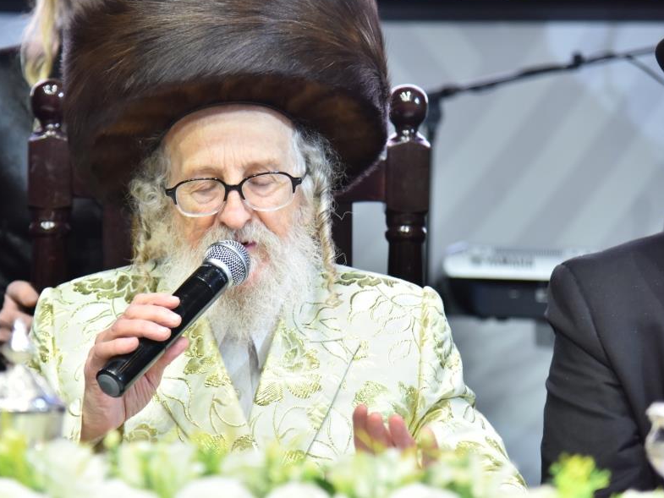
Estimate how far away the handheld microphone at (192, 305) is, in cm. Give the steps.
Opposite edges: (242, 245), (109, 396)
Real span across the line of sight ~ 20.4 cm
Span in pixels = sqrt((242 - 109)**2 + (396 - 245)**2) = 201 px
Focal length ~ 2400 px
Distance = focal length * real span / span in pixels = 2400 * 20.4 / 201 = 243.6 cm
